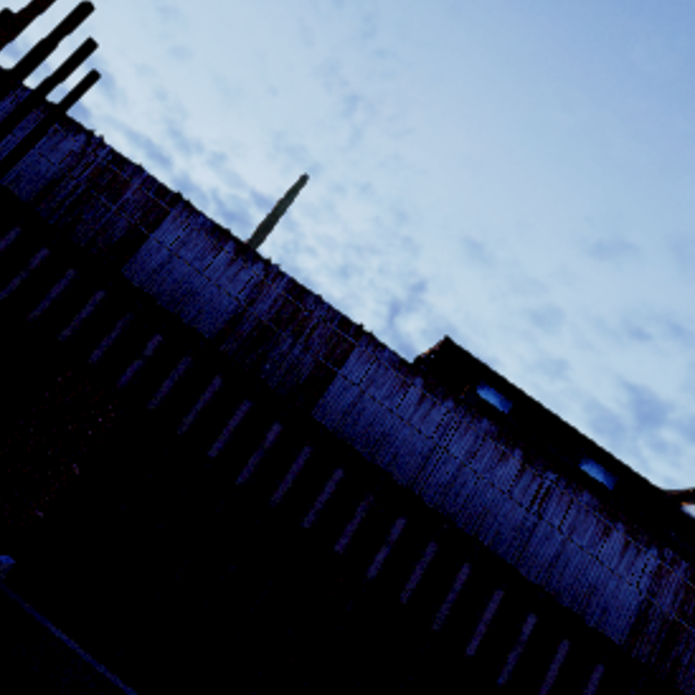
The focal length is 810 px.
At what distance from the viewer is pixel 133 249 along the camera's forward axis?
13.7m

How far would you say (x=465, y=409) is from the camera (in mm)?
14457

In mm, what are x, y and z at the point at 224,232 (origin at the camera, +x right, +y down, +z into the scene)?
(-2202, -2090, 14155)

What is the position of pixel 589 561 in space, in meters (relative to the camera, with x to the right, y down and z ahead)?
(3.83, 3.28, 14.40)

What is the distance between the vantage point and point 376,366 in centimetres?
1426

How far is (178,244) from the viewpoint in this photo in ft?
45.6

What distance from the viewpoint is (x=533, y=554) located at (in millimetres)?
14197

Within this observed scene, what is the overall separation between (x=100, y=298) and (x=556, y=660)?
7.46 meters

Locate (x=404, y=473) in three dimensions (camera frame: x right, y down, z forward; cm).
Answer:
(87, 192, 1399)

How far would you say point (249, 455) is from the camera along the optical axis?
36.1ft

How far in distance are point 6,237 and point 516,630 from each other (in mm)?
8449

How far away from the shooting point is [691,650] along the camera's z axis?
47.4 ft

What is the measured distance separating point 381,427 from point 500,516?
2.35 meters

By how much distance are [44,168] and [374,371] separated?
677cm

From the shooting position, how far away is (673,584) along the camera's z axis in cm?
1462

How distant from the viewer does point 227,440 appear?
11.0 m
